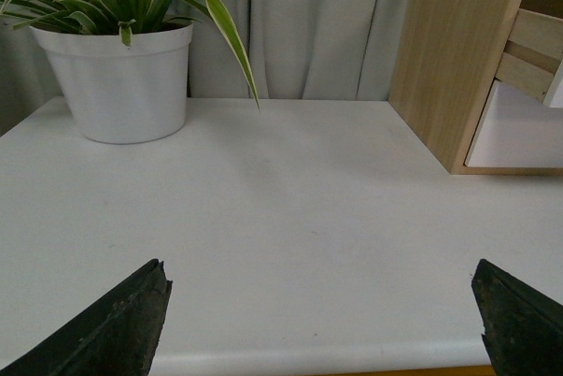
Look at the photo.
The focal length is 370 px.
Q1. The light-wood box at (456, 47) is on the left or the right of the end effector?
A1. Right

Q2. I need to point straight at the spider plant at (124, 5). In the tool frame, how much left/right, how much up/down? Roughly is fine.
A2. 17 cm left, then 5 cm up

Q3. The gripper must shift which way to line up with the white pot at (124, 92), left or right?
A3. Left

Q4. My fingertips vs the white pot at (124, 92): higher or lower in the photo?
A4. Lower

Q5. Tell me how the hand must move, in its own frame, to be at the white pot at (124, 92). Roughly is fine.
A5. 19 cm left, then 4 cm down, then 35 cm forward

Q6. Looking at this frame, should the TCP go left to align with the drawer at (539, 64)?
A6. No

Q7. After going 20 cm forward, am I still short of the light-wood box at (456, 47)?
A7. Yes

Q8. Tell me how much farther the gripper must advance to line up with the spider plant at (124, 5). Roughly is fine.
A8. 35 cm

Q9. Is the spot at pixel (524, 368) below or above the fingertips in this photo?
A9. Below

